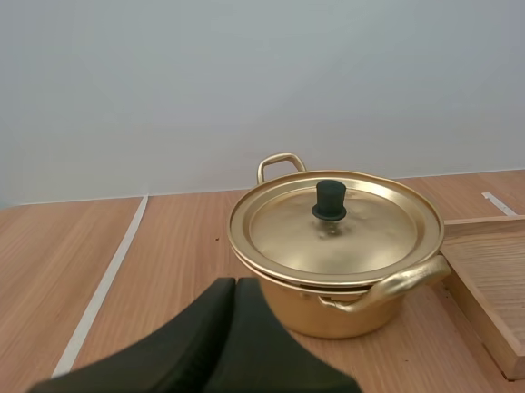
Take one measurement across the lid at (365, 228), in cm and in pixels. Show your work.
True span ~ 16.4 cm
Opposite edges: (229, 228), (442, 228)
Apparent span = 442 - 229 = 213 px
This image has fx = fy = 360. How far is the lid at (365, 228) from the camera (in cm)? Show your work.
Depth = focal length * true span / apparent span = 360 * 16.4 / 213 = 27.7 cm
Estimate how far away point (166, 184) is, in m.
0.487
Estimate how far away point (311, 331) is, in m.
0.264
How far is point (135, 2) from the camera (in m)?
0.372
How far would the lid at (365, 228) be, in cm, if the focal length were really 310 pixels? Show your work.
Depth = focal length * true span / apparent span = 310 * 16.4 / 213 = 23.9 cm
